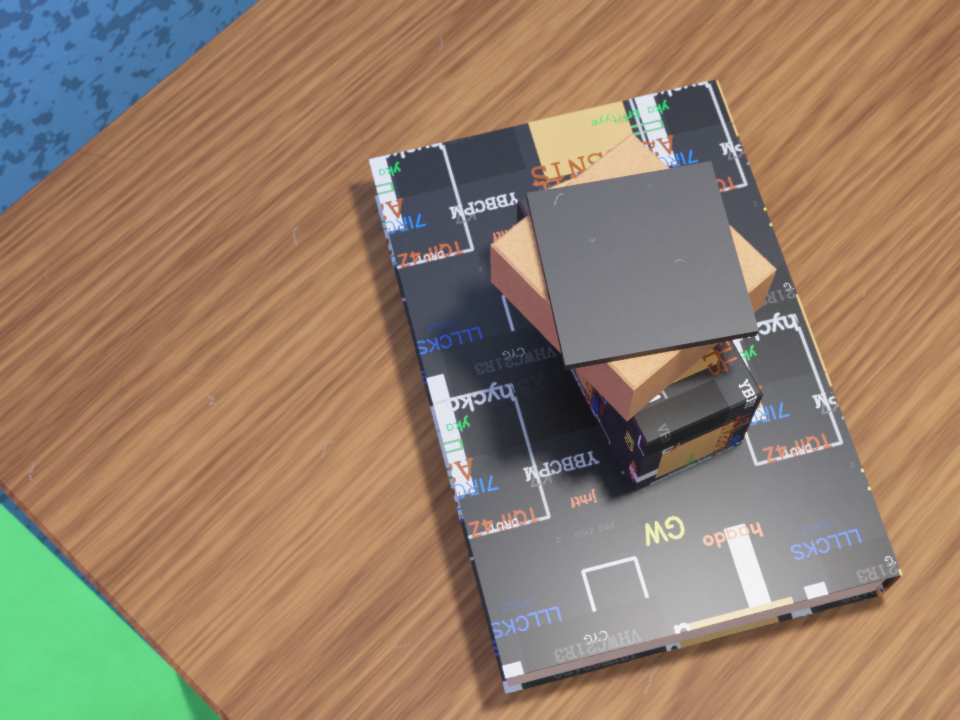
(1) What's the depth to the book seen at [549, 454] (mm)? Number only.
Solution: 508
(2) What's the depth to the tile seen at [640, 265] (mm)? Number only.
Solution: 447
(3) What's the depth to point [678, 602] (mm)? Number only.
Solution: 489
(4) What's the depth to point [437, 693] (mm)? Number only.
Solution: 507
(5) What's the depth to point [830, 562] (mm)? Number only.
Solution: 493
